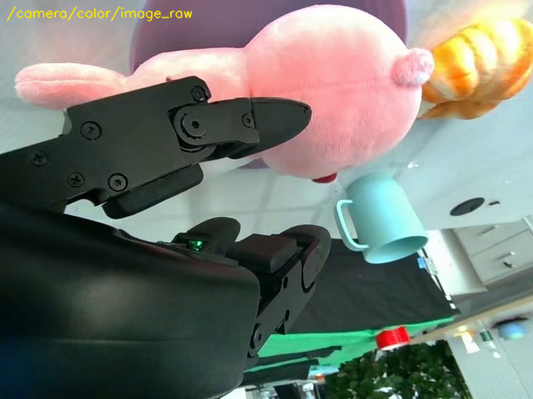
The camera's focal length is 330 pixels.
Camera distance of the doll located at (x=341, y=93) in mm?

156 millimetres

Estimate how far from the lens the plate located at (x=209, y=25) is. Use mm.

218 millimetres

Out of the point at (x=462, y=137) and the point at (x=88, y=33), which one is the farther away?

the point at (x=462, y=137)

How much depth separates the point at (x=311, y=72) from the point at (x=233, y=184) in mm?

225 millimetres

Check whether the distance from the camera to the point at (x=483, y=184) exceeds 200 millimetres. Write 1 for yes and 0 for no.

1

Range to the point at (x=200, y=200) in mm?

394 millimetres

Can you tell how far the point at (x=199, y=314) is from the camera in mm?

71 millimetres

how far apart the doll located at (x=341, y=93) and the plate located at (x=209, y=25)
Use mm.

118 millimetres

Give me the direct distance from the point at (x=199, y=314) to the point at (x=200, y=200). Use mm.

330 millimetres

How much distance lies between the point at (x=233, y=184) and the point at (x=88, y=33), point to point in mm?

205 millimetres

